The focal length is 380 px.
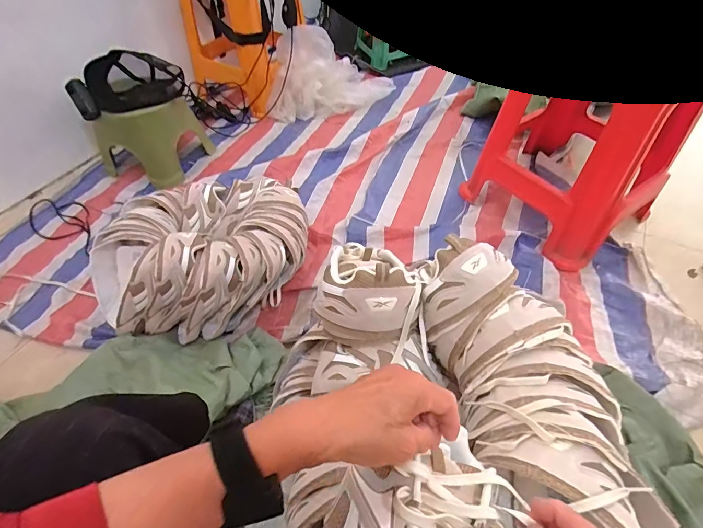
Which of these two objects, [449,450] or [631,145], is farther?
[631,145]

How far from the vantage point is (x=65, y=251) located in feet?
3.745

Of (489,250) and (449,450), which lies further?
(489,250)

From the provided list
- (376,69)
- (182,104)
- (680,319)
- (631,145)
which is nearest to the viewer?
(631,145)

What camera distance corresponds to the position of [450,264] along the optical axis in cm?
47.6

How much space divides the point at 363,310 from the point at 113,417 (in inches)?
10.78

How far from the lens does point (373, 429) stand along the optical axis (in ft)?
0.847

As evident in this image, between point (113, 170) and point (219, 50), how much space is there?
685 millimetres

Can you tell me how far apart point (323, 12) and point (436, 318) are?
5.653 ft

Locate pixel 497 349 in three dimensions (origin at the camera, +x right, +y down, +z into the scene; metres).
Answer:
(0.171, 0.100, 0.444)

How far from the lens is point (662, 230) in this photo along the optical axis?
1.096 m

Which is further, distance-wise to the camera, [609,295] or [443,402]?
[609,295]

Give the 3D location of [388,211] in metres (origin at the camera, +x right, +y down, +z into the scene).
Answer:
(0.111, -0.157, 1.142)

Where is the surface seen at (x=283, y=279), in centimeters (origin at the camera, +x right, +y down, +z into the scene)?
(-16.0, 3.7, 88.9)

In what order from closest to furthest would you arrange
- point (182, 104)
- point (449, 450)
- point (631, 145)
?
point (449, 450)
point (631, 145)
point (182, 104)

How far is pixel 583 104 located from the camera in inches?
45.37

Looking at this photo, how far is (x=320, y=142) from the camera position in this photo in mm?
1377

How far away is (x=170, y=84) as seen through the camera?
3.733 feet

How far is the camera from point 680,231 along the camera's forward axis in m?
1.088

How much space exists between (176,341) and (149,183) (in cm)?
66.3

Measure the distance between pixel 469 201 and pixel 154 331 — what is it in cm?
92.6

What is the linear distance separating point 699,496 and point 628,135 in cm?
68.3

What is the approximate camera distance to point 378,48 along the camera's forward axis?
5.648 ft
